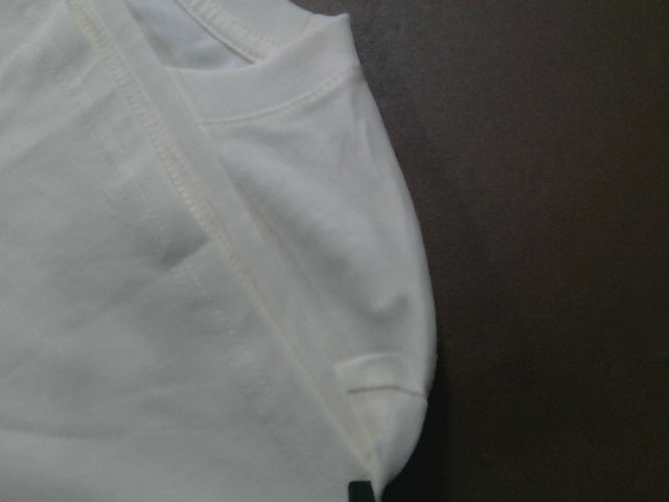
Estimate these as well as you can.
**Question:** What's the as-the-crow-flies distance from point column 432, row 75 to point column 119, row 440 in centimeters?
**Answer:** Approximately 17.0 cm

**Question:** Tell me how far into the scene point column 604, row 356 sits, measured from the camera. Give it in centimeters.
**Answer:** Approximately 15.4 cm

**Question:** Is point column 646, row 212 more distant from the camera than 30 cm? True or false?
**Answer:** False

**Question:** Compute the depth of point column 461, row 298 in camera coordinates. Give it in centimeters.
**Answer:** Approximately 16.2 cm

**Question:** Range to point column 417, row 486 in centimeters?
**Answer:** Approximately 15.4 cm

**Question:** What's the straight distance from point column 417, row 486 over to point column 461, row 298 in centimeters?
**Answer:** Approximately 6.2 cm

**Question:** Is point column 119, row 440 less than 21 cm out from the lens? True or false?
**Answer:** True

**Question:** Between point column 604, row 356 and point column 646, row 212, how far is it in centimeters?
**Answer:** Approximately 5.0 cm

